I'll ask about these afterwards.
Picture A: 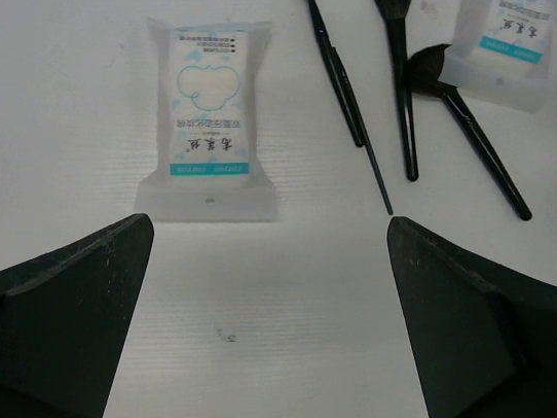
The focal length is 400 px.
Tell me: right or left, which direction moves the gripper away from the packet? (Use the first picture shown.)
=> left
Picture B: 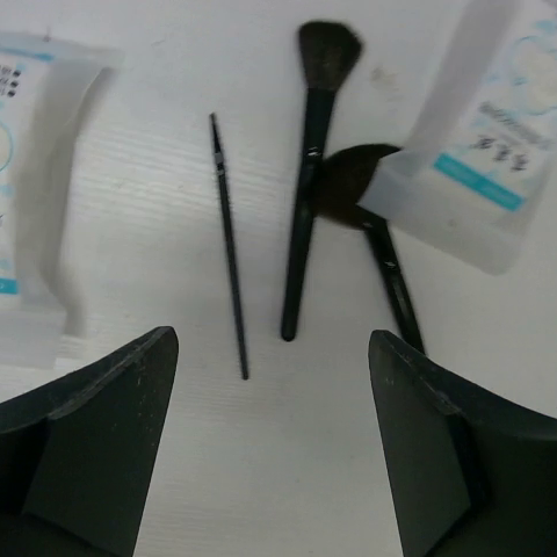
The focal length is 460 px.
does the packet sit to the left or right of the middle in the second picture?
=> left
